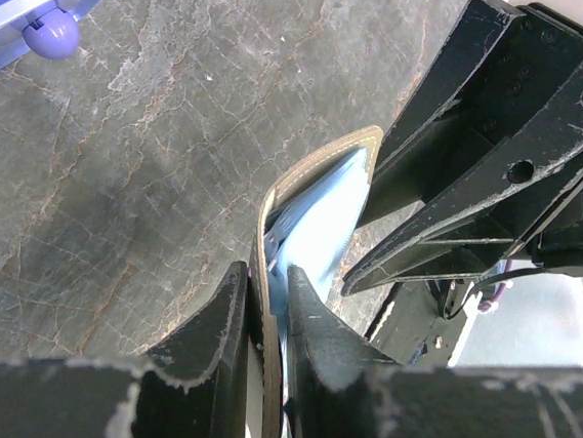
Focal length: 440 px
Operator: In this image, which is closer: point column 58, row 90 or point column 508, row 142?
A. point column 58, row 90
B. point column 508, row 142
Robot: B.
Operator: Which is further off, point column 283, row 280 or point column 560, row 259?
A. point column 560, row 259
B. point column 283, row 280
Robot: A.
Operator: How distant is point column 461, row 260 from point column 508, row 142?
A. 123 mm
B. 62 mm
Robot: B.
